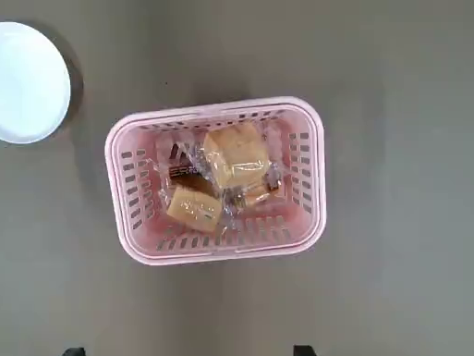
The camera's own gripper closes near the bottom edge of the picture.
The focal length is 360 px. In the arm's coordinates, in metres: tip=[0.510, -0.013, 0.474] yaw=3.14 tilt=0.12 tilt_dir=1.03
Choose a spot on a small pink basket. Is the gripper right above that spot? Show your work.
Small pink basket: pixel (151, 236)
Spot straight below the gripper: (223, 206)
Gap right in the image ≈ -0.112 m
Gap up in the image ≈ -0.050 m
Image right, in the arm's axes = (cos(yaw), sin(yaw)) = (cos(3.14), sin(3.14)) = (-1.000, 0.002)
Image up, in the arm's axes = (-sin(yaw), cos(yaw)) = (-0.002, -1.000)
Move = gap right × image right + gap up × image up = -0.112 × (-1.000, 0.002) + (-0.050) × (-0.002, -1.000) = (0.112, 0.050) m
New position = tip + move = (0.510, -0.013) + (0.112, 0.050) = (0.622, 0.037) m
Distance to move = √(0.112² + 0.050²) = 0.123 m
Lined up (within 0.02 m)? 0.123 ≥ 0.02, so no
